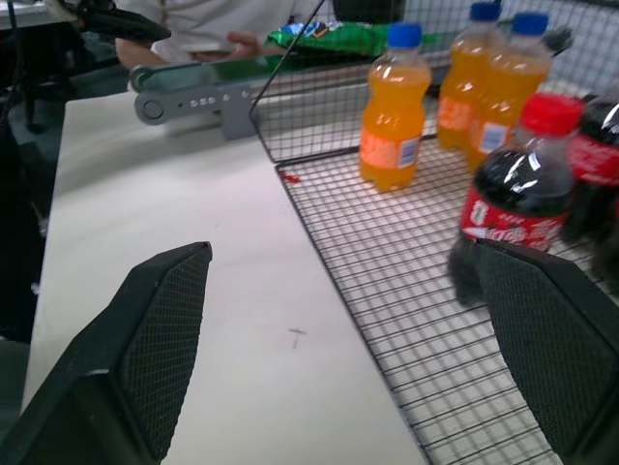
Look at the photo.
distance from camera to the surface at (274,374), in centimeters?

It's about 26.5 centimeters away.

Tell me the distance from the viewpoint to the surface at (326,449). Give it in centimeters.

The surface at (326,449) sits about 22.8 centimeters away.

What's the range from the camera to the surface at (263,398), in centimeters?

About 25.2 centimeters from the camera.

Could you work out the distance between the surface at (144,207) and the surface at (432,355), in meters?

Straight line: 0.324 meters.

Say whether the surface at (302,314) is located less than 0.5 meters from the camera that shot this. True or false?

true

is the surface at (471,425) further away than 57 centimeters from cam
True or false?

false

